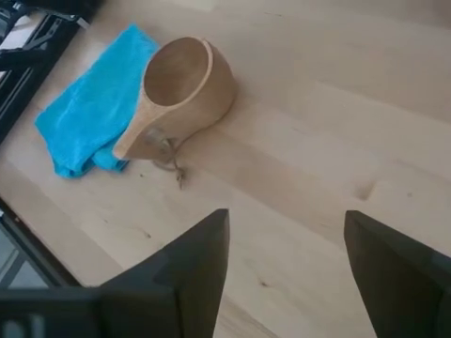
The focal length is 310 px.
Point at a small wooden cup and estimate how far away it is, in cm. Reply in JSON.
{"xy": [194, 97], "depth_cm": 29.8}
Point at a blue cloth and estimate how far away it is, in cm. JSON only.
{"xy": [83, 121], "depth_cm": 43.6}
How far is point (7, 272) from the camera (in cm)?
41.3
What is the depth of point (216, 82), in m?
0.311
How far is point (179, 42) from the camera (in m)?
0.329
